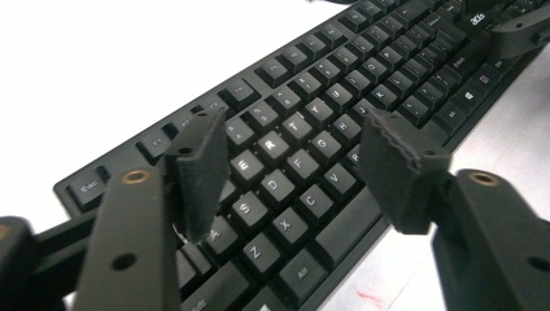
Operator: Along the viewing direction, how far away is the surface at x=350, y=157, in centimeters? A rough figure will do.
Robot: 16 cm
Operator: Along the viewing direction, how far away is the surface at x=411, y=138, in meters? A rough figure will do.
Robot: 0.09 m
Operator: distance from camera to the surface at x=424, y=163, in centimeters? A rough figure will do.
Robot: 8 cm
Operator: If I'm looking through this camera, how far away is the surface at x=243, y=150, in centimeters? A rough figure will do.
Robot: 16 cm
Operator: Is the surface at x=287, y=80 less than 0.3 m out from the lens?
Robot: yes
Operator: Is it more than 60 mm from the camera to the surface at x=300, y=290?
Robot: yes
